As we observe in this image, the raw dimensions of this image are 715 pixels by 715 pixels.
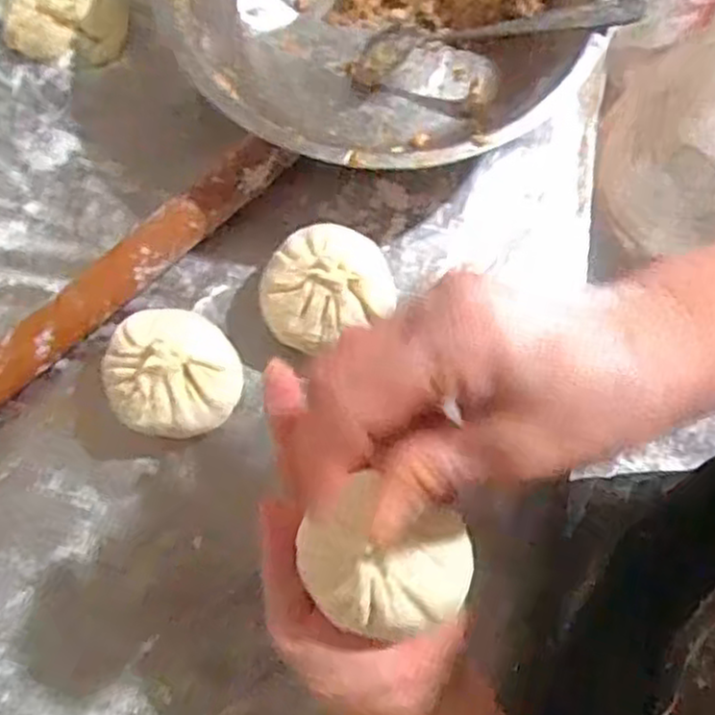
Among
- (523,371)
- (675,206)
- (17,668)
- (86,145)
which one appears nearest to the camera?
(523,371)

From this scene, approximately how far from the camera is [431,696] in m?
0.299

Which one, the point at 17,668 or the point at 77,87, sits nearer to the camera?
the point at 17,668

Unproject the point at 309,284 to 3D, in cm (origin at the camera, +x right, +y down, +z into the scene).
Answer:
(-2.4, -3.6, 37.2)

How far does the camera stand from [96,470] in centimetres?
40.0

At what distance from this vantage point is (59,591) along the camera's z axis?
15.25 inches

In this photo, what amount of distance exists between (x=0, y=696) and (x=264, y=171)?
306mm

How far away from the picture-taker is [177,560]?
0.392 metres

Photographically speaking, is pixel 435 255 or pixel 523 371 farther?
pixel 435 255

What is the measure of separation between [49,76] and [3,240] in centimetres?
10.5

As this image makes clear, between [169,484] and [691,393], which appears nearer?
[691,393]

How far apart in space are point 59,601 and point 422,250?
10.73 inches

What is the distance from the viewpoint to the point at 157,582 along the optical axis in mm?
391

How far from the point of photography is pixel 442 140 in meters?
0.433

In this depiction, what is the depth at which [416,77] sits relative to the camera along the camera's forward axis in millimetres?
452

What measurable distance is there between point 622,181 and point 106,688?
0.605 m

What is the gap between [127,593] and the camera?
38.9cm

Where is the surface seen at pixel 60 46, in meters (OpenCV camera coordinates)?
(-0.177, -0.185, 0.443)

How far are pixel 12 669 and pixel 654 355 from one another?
348 mm

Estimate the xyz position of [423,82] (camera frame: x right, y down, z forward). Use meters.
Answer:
(0.040, -0.167, 0.452)

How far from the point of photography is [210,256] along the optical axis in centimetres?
42.3

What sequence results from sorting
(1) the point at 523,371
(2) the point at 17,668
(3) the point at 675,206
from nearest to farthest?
(1) the point at 523,371 → (2) the point at 17,668 → (3) the point at 675,206

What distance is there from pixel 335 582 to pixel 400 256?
0.686 feet
